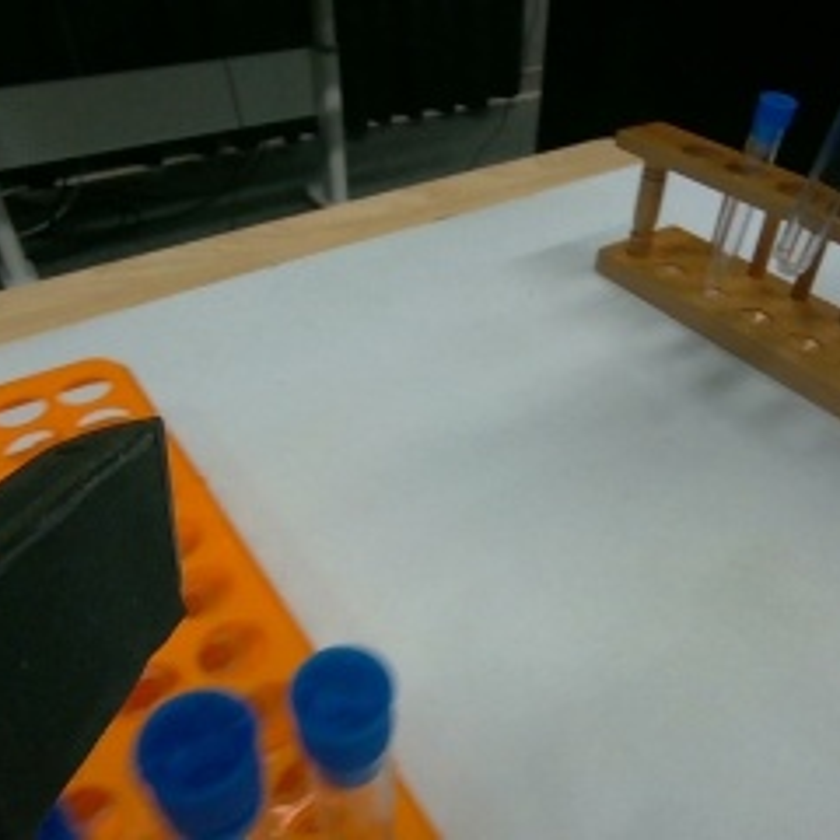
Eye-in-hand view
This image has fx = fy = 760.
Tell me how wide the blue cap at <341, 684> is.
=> To fit around the blue cap at <341, 684>, the fingers should spread 1.4 cm.
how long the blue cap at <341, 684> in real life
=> End to end, the blue cap at <341, 684> spans about 2.1 cm.
